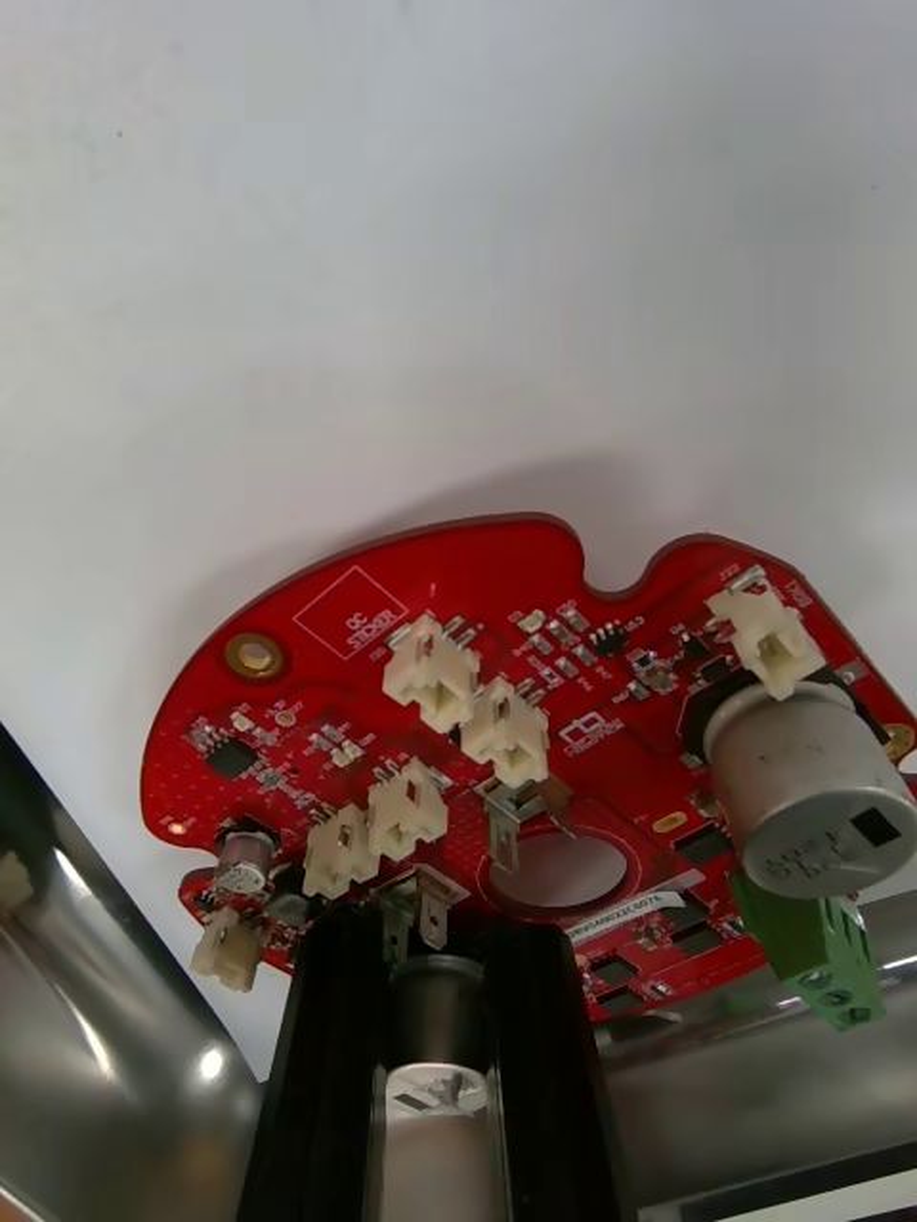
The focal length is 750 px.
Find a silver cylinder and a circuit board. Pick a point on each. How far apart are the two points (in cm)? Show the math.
Silver cylinder: at (822, 795), depth ~ 7.1 cm
Circuit board: at (316, 718), depth ~ 8.6 cm
Offset in the image plane ~ 5.1 cm
Depth offset = 8.6 - 7.1 = 1.5 cm
Straight-line distance = sqrt(offset in the image plane**2 + depth offset**2) = sqrt(5.1**2 + 1.5**2) = 5.3 cm
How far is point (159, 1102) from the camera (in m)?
0.12
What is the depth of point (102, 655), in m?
0.09
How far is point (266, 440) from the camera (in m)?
0.08
